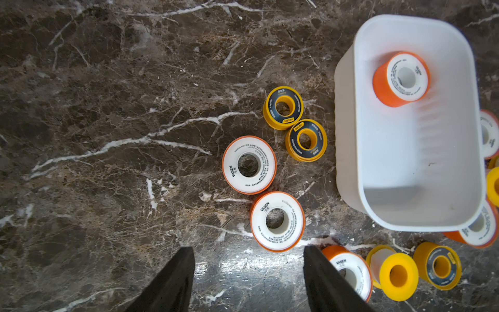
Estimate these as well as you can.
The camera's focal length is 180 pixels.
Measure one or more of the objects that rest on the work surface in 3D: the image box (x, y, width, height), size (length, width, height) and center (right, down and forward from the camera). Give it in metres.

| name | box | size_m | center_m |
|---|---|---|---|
| yellow white tape spool | [366, 245, 53, 56] | [0.060, 0.055, 0.026] | [0.196, 0.151, 0.247] |

